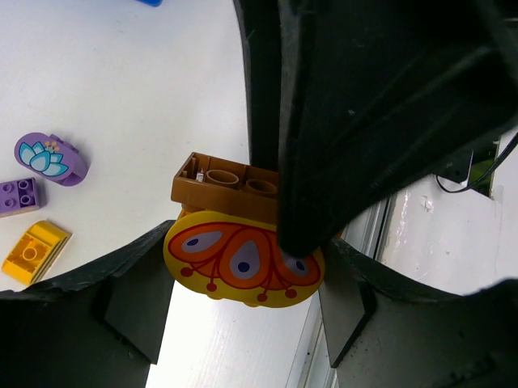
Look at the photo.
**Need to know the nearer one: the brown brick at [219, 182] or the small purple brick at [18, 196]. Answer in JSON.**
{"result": "brown brick"}

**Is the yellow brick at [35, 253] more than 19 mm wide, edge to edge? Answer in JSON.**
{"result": true}

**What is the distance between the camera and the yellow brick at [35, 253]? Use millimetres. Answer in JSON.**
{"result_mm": 314}

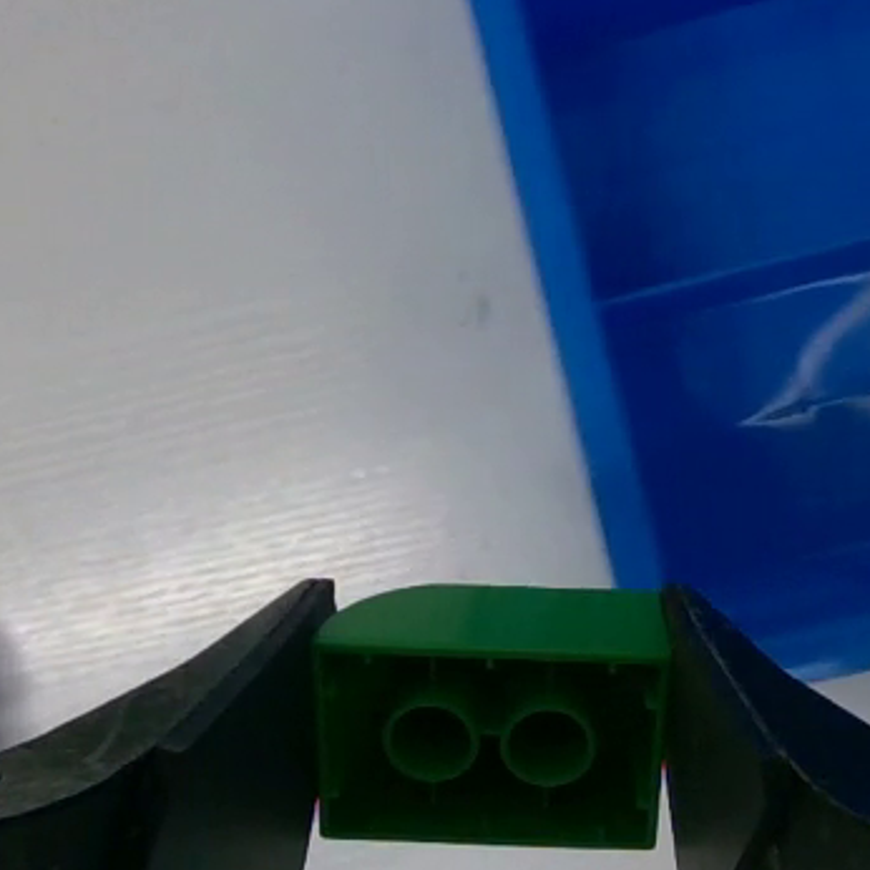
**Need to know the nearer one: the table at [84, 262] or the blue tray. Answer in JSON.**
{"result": "blue tray"}

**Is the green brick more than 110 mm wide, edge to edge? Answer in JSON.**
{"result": false}

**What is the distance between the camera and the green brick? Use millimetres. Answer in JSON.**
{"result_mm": 130}

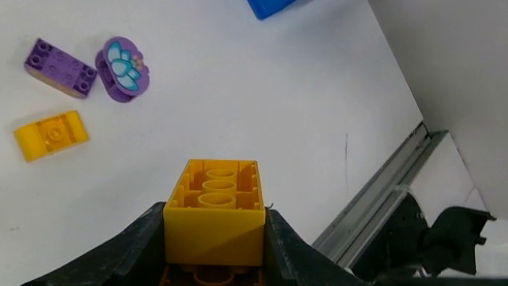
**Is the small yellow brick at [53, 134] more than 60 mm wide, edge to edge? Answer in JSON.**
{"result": false}

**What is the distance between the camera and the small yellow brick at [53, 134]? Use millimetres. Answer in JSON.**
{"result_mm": 381}

